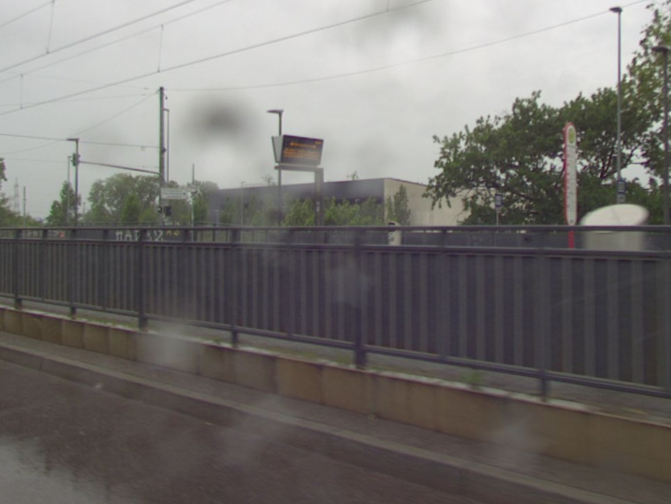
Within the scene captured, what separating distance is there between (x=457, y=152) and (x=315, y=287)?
3302 cm

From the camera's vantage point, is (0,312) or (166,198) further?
(166,198)

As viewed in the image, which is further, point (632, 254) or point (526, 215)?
point (526, 215)

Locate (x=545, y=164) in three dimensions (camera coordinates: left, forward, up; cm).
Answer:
(-1035, 3547, 419)

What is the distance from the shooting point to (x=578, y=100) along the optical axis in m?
34.0

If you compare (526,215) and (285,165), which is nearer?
(285,165)

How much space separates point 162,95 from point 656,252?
149 ft

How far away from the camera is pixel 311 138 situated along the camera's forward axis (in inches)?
836

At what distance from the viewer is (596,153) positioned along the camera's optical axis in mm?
32507

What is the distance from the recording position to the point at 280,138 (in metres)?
20.6

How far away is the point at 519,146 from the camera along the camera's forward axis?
33828mm

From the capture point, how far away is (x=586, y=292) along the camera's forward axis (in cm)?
403

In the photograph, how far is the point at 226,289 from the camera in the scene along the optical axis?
20.3ft

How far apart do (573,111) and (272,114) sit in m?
15.5

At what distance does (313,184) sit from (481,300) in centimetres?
1764

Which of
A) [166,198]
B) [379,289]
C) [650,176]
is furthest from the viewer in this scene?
[166,198]

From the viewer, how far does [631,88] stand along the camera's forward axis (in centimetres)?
2944

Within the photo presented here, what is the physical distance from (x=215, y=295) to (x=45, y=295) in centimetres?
321

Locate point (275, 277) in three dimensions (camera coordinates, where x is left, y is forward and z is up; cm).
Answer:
(48, 579, -19)

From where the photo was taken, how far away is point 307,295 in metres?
5.50

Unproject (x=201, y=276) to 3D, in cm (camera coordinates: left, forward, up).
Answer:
(118, 648, -20)

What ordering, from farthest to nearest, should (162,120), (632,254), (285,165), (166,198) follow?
(162,120)
(166,198)
(285,165)
(632,254)

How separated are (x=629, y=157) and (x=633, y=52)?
615 centimetres
